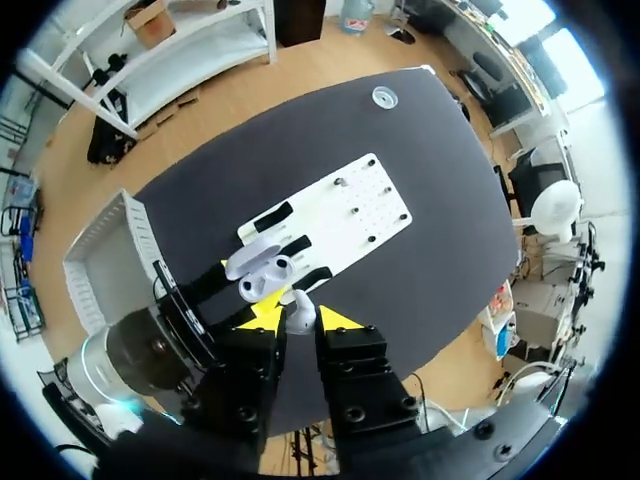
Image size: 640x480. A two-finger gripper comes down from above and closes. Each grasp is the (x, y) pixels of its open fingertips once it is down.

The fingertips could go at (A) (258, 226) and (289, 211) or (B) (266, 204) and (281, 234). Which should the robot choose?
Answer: B

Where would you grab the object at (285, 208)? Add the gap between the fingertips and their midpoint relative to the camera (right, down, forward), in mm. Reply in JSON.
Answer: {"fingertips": [[268, 208], [280, 229]], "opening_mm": 42, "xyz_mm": [-56, -24, 357]}

